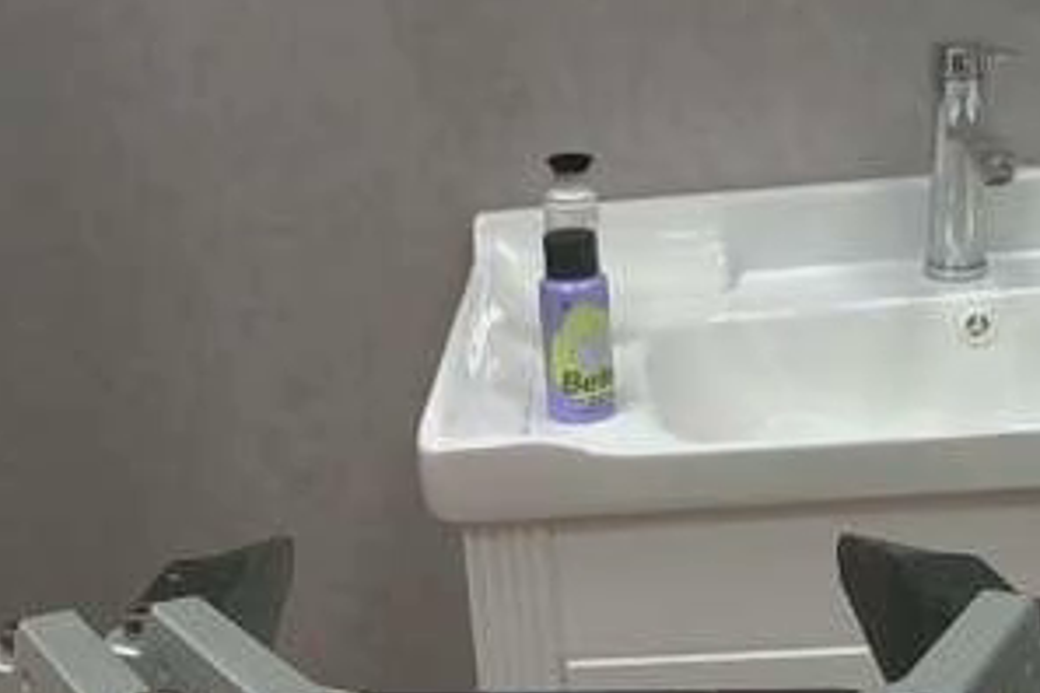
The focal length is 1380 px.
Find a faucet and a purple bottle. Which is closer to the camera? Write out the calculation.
Faucet: pixel (971, 159), depth ≈ 106.0 cm
Purple bottle: pixel (576, 292), depth ≈ 84.5 cm
Compare the depths: 84.5 < 106.0
Closer to the camera: purple bottle
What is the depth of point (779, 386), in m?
1.067
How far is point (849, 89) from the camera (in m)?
1.144
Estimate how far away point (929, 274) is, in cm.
111.0
